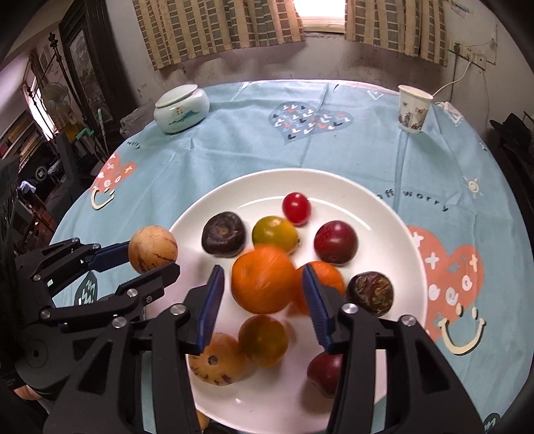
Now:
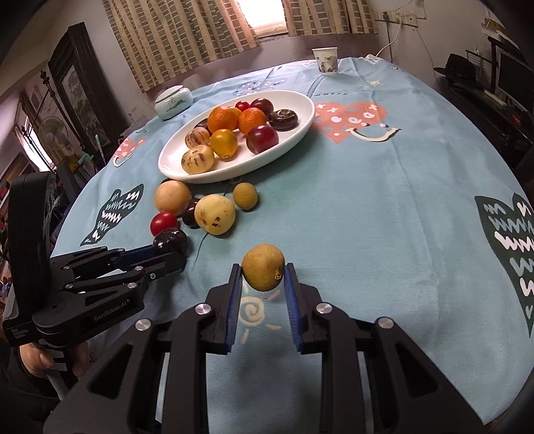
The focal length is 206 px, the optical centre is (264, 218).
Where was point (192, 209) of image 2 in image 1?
out of view
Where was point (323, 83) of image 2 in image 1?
[411, 159]
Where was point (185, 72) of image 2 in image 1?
[208, 54]
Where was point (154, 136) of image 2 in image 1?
[148, 167]
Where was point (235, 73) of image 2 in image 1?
[269, 69]
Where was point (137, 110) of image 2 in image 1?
[147, 87]
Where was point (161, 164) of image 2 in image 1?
hidden
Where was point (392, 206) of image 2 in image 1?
out of view
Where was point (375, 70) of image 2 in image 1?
[464, 144]
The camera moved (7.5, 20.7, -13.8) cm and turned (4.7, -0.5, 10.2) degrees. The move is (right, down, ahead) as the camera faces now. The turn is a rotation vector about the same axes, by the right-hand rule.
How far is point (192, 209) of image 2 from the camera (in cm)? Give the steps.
Match in image 1: out of view, so can't triangulate
Depth: about 20.4 cm
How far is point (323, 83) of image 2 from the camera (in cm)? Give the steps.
Match in image 1: (411, 159)
Lens distortion: too large to triangulate
Depth: about 39.8 cm
